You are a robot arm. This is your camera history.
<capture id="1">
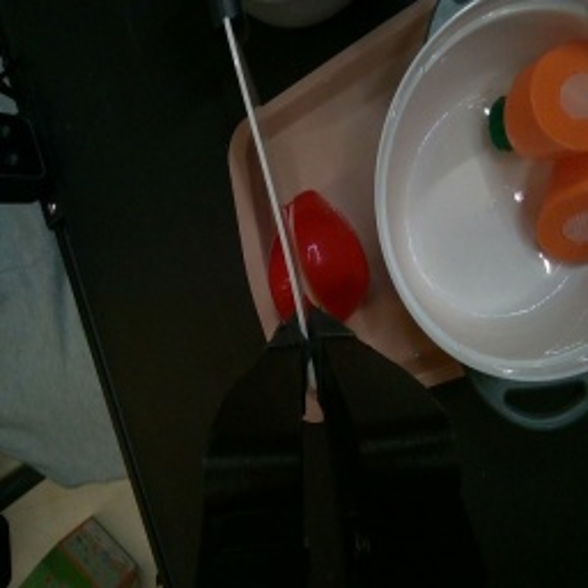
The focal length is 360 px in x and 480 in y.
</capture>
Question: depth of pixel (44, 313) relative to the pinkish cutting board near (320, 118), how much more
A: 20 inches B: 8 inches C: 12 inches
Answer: B

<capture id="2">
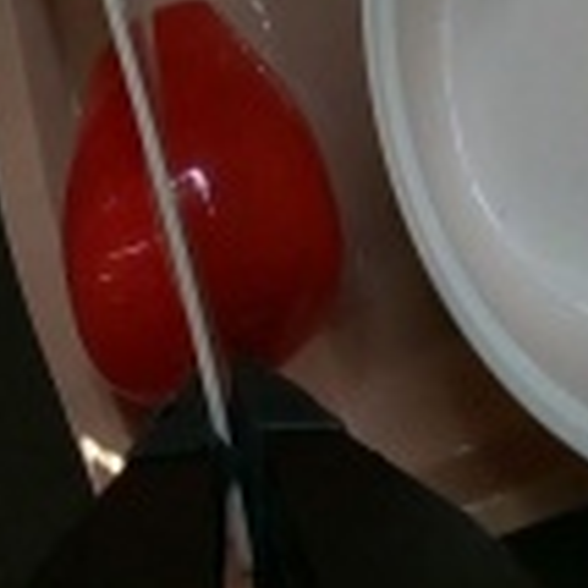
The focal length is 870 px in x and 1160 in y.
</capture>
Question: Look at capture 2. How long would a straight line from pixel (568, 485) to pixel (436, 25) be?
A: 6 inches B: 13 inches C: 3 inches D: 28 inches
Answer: C

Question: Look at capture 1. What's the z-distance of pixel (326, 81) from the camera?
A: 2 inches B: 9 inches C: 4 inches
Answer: B

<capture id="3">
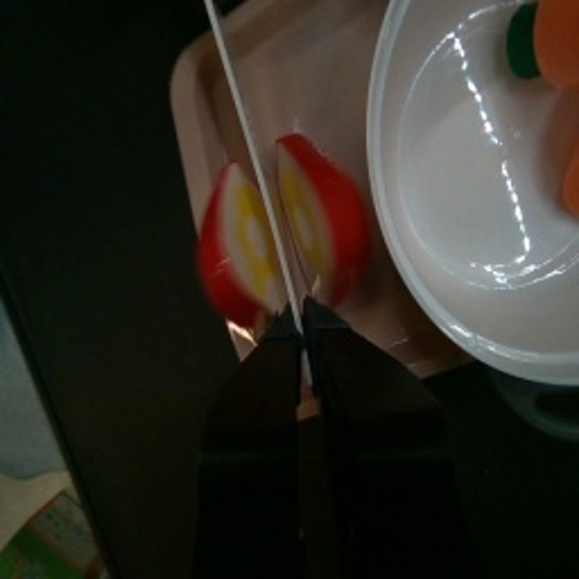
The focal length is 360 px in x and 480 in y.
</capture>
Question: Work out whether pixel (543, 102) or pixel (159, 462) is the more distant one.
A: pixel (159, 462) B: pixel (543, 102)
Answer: A

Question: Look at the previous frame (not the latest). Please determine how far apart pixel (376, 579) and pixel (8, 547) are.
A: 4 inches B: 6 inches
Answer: B

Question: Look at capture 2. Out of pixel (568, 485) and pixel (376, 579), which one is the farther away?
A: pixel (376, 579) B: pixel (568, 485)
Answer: B

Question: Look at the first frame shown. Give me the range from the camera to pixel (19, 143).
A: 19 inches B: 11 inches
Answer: B

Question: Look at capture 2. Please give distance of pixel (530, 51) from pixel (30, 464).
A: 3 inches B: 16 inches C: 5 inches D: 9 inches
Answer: C

